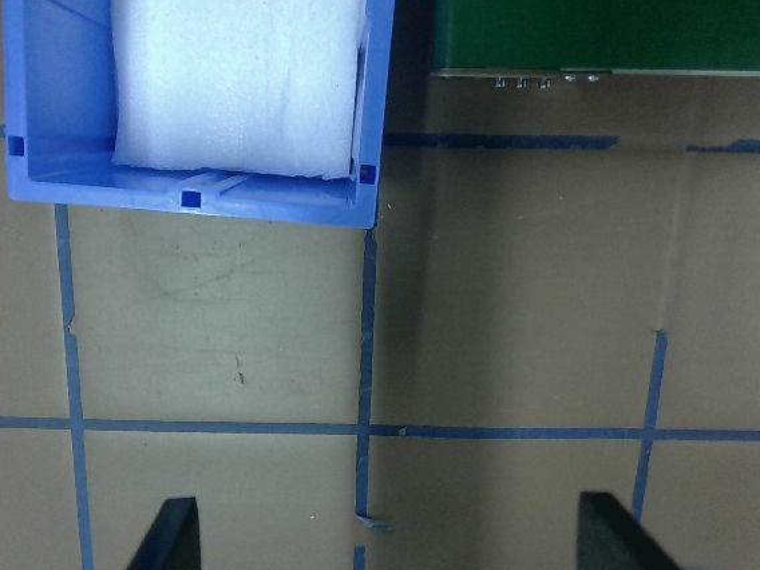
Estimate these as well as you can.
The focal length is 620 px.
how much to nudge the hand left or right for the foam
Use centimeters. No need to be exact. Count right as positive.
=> -8
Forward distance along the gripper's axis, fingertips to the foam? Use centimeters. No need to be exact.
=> 28
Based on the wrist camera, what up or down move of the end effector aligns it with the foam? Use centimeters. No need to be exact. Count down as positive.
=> -18
